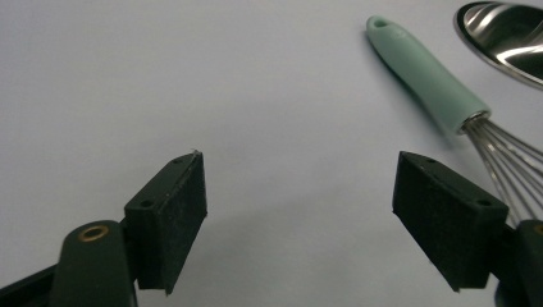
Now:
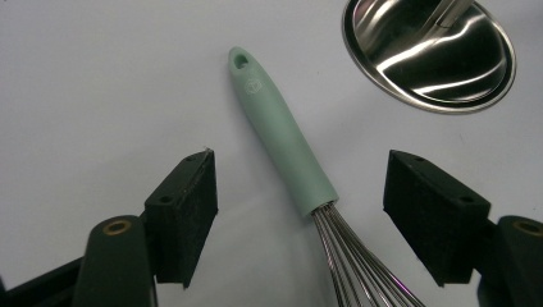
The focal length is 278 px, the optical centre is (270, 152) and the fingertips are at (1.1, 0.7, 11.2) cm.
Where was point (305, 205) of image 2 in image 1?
[452, 121]
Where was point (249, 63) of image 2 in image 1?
[390, 22]
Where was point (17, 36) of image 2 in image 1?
out of view
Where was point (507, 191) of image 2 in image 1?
out of view
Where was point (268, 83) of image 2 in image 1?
[408, 34]
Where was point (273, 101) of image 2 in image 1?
[417, 45]
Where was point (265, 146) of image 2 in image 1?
[406, 82]
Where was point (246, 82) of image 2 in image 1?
[390, 33]
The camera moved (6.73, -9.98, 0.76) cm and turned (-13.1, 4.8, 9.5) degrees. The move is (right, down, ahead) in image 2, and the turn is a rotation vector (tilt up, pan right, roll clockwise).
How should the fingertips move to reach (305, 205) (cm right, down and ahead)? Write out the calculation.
In image 1: (452, 121)
Lens distortion: small
Without the rotation = (452, 121) rotated by (13.1, -4.8, -9.5) degrees = (418, 28)
Disparity in y = 28 - 205 = -177 px
Pixels from centre = 28 - 152 = -124 px
Depth = (focal length · move down - pixels from centre · move ahead) / disparity = (278 · (-9.98) - (-124) · 0.76) / (-177) = (-2774.44 - (-94.24)) / (-177) = -2680.2 / (-177) = 15.1 cm
Right of the camera = (x - centre x) · depth / focal length = (305 - 270) · 15.1 / 278 = 1.9 cm
Down from the camera = (y - centre y) · depth / focal length = (205 - 152) · 15.1 / 278 = 2.9 cm
From the fingertips = (right, down, depth) - fingertips = (1.9, 2.9, 15.1) - (1.1, 0.7, 11.2) = (0.8, 2.2, 3.9) cm
Between the fingers? no
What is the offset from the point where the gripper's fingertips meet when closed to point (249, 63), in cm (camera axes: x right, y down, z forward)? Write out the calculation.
In image 1: (390, 22)
Lens distortion: small
Without the rotation = (390, 22) rotated by (13.1, -4.8, -9.5) degrees = (348, -80)
Disparity in y = -80 - 63 = -143 px
Pixels from centre = -80 - 152 = -232 px
Depth = (focal length · move down - pixels from centre · move ahead) / disparity = (278 · (-9.98) - (-232) · 0.76) / (-143) = (-2774.44 - (-176.32)) / (-143) = -2598.12 / (-143) = 18.2 cm
Right of the camera = (x - centre x) · depth / focal length = (249 - 270) · 18.2 / 278 = -1.4 cm
Down from the camera = (y - centre y) · depth / focal length = (63 - 152) · 18.2 / 278 = -5.8 cm
From the fingertips = (right, down, depth) - fingertips = (-1.4, -5.8, 18.2) - (1.1, 0.7, 11.2) = (-2.5, -6.5, 7.0) cm
Between the fingers? no
